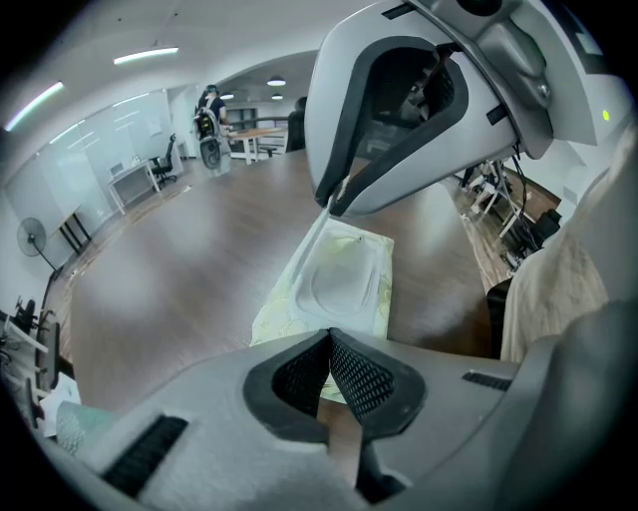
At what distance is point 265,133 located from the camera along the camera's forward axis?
1900mm

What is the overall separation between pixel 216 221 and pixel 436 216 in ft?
1.796

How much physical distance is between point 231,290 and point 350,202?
0.590 feet

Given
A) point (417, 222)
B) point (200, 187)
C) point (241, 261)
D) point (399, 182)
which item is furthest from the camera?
point (200, 187)

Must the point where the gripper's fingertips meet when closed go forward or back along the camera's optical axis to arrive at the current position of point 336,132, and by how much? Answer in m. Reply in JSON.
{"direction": "back", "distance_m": 0.053}

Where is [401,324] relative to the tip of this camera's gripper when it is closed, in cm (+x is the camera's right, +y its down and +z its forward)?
(8.5, 3.0, 5.2)

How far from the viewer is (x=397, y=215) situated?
0.339 m

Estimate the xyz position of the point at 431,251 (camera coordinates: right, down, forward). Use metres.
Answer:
(0.209, -0.009, 0.260)

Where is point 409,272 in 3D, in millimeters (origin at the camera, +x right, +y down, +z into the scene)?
(133, 27, 218)

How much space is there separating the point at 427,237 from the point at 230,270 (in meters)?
0.373

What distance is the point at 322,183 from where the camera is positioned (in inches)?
2.78

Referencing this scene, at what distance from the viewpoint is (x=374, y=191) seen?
6.5 cm

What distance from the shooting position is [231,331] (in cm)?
13.9

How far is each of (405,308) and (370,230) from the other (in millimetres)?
162

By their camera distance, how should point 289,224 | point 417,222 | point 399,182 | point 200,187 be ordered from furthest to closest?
point 200,187 → point 417,222 → point 289,224 → point 399,182

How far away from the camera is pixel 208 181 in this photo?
1.355ft

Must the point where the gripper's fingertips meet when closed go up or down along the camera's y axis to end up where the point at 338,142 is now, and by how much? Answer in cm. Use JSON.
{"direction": "up", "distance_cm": 10.5}

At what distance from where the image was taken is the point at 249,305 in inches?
6.42

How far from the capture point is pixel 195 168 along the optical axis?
2905mm

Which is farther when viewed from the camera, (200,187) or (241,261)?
(200,187)

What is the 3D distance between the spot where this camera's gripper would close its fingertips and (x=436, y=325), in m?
0.151

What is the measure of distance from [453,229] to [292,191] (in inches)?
17.43

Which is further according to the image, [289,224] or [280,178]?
[280,178]

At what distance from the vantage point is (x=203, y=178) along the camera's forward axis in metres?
2.360

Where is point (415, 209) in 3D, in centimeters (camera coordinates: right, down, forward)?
(25.3, -13.0, 37.4)

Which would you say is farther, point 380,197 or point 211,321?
point 211,321

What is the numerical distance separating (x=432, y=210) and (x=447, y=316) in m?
0.348
